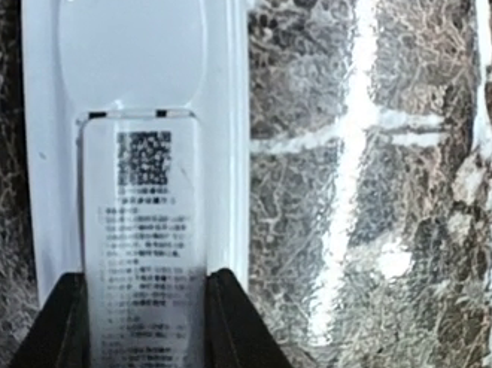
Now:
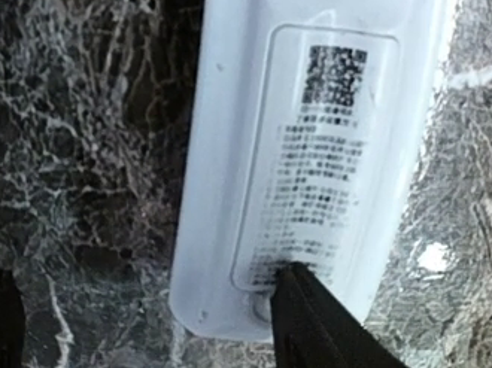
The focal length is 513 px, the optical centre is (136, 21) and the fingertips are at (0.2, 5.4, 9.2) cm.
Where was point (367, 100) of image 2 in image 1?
[180, 176]
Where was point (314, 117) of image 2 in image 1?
[133, 199]
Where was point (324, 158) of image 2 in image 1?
[151, 238]
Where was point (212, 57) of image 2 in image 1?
[36, 150]
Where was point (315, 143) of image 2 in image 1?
[139, 224]
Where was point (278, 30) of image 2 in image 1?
[86, 121]
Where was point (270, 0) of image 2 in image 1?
[71, 95]
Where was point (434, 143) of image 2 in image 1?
[278, 205]
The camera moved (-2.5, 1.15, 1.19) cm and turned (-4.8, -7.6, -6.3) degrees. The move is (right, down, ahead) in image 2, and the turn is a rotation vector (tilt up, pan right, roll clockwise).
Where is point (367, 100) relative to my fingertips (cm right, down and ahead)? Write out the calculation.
Match in image 1: (180, 176)
Lens distortion: too large to triangulate
Estimated depth ~ 8.8 cm
Right of the camera ~ 4.3 cm
Down from the camera ~ 1.5 cm
From the fingertips = (right, down, depth) - fingertips = (4.3, 1.5, 8.8) - (0.2, 5.4, 9.2) = (4.1, -3.9, -0.4) cm
Would the fingertips close on that exact spot? no
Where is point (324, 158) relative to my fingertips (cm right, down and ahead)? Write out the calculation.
Match in image 1: (151, 238)
Lens distortion: too large to triangulate
Estimated depth ~ 9.0 cm
Right of the camera ~ 3.5 cm
Down from the camera ~ 2.6 cm
From the fingertips = (right, down, depth) - fingertips = (3.5, 2.6, 9.0) - (0.2, 5.4, 9.2) = (3.3, -2.8, -0.2) cm
Would the fingertips close on that exact spot? no
